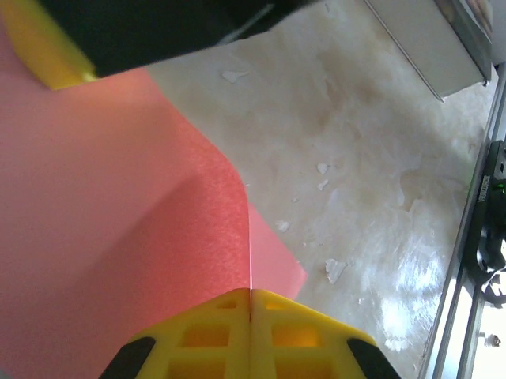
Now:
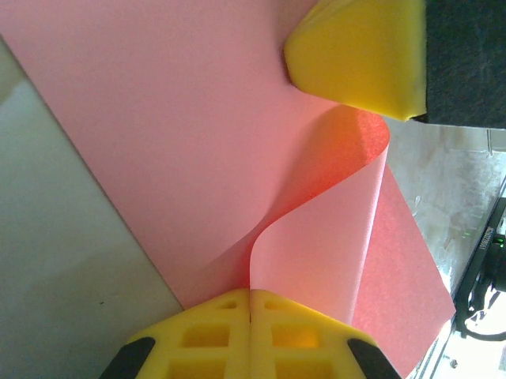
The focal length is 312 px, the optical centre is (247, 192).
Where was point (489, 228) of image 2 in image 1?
[485, 177]
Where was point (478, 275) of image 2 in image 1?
[484, 230]
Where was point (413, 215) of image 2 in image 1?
[322, 185]
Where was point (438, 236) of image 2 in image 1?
[386, 200]
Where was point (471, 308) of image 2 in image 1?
[489, 269]
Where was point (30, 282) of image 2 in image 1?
out of view
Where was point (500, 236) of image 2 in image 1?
[500, 181]
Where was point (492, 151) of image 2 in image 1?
[441, 99]
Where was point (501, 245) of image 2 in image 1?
[503, 191]
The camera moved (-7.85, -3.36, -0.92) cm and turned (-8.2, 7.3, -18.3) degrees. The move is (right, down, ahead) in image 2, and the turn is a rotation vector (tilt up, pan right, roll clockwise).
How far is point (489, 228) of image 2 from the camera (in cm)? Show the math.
In image 1: (485, 177)
Lens distortion: small
Corrected for the turn = (485, 177) rotated by (8.2, -7.3, 18.3) degrees = (428, 199)
Parallax in x = 428 - 489 = -61 px
Pixels from centre = 428 - 247 = 181 px
Depth = (focal length × move right - pixels from centre × move ahead) / parallax = (312 × (-7.85) - 181 × (-0.92)) / (-61) = (-2449.2 - (-166.52)) / (-61) = -2282.68 / (-61) = 37.4 cm
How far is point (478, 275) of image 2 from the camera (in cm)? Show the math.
In image 1: (484, 230)
Lens distortion: small
Corrected for the turn = (484, 230) rotated by (8.2, -7.3, 18.3) degrees = (409, 244)
Parallax in x = 409 - 478 = -69 px
Pixels from centre = 409 - 247 = 162 px
Depth = (focal length × move right - pixels from centre × move ahead) / parallax = (312 × (-7.85) - 162 × (-0.92)) / (-69) = (-2449.2 - (-149.04)) / (-69) = -2300.16 / (-69) = 33.3 cm
